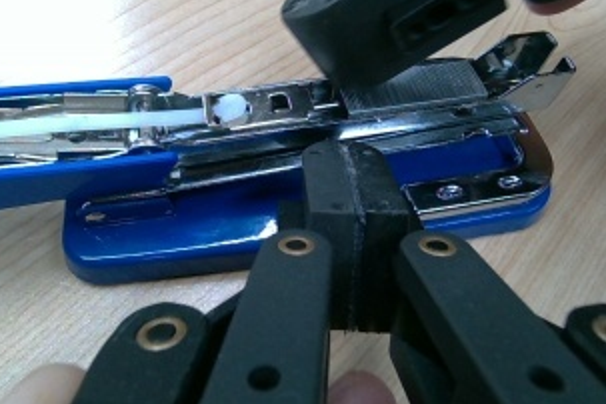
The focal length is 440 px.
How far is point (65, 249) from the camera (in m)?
0.103
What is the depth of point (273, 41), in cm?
16.5
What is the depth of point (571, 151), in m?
0.145
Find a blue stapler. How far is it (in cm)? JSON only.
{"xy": [171, 167], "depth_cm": 9.5}
